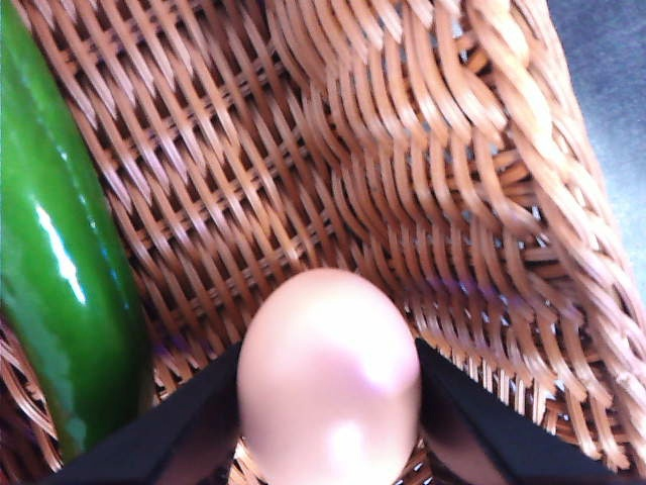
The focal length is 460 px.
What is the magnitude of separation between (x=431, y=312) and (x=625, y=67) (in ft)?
0.341

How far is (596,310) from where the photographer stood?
90mm

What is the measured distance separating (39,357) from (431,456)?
0.289ft

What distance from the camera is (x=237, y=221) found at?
4.86 inches

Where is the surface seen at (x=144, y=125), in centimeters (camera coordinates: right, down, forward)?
(-4.8, -2.9, 11.6)

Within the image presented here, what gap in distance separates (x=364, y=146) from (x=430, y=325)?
53mm

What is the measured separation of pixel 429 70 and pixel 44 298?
0.285ft

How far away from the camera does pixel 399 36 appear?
90mm

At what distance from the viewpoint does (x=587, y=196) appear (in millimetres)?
85

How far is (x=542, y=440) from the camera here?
0.077m

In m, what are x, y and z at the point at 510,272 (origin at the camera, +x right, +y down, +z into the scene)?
(0.037, 0.006, 0.097)

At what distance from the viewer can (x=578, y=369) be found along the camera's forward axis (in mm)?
99

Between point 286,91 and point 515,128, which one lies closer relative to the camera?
point 515,128

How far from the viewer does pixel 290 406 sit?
0.084 m

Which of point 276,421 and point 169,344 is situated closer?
point 276,421

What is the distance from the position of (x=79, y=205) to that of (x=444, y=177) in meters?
0.075

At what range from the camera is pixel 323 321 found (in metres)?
0.089

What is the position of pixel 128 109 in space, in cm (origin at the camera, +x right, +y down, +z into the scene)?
(-5.0, -3.2, 11.2)

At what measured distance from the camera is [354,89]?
4.14 inches

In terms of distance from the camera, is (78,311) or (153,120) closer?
(78,311)

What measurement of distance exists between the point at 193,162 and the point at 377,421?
0.077 metres
